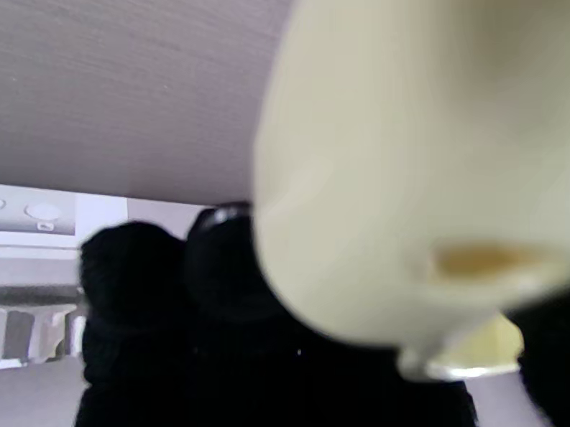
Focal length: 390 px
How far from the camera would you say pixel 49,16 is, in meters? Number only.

0.203

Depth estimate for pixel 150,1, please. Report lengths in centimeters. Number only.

20.4

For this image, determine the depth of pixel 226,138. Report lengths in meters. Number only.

0.320

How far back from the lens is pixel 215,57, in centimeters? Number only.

24.4

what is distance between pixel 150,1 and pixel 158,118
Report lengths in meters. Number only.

0.094

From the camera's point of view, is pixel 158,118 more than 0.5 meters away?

no

